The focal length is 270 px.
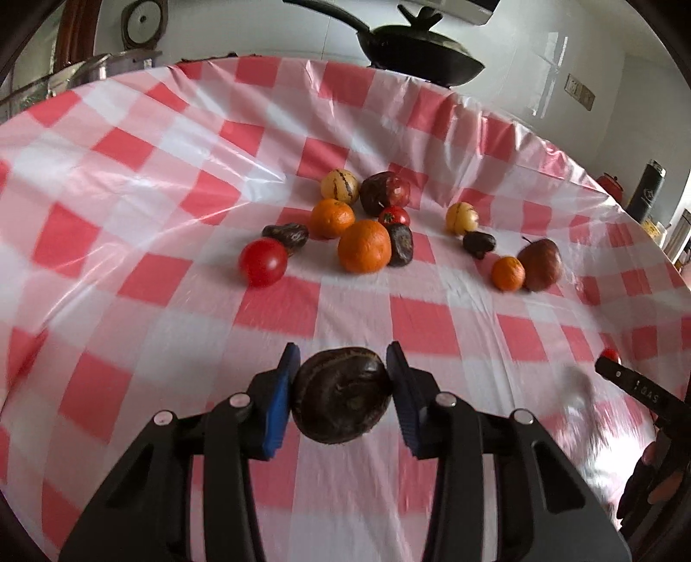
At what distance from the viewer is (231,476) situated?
4.5 cm

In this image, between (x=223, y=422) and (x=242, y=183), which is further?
(x=242, y=183)

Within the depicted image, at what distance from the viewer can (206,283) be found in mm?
190

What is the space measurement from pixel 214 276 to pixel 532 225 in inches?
16.91

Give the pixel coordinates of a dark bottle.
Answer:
(648, 190)

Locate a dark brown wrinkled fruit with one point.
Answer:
[342,402]

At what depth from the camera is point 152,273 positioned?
0.606 ft

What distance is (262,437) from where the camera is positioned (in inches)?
2.47

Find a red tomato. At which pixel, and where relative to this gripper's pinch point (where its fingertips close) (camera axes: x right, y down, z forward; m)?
(264, 262), offset (-0.057, -0.051, 0.053)

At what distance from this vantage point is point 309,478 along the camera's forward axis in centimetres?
11.2

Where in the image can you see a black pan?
(421, 48)

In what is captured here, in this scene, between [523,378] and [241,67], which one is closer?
[523,378]

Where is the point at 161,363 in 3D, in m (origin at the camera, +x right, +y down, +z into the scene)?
(-0.118, 0.050, 0.136)

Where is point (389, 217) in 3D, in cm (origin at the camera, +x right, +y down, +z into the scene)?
(4.5, -6.7, 25.4)

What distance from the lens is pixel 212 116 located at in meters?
0.254

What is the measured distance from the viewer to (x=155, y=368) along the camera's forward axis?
0.436 ft

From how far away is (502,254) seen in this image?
0.321m

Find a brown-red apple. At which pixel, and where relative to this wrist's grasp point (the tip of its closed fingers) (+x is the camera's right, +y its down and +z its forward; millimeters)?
(539, 264), offset (222, -58, 114)

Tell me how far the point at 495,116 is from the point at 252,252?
0.325m

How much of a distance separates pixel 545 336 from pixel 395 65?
1.814 feet

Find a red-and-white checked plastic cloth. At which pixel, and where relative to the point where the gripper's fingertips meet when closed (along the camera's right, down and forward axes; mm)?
(130, 216), offset (-187, -94, 40)

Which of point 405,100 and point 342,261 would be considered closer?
point 342,261

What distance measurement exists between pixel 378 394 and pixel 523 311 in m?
0.234
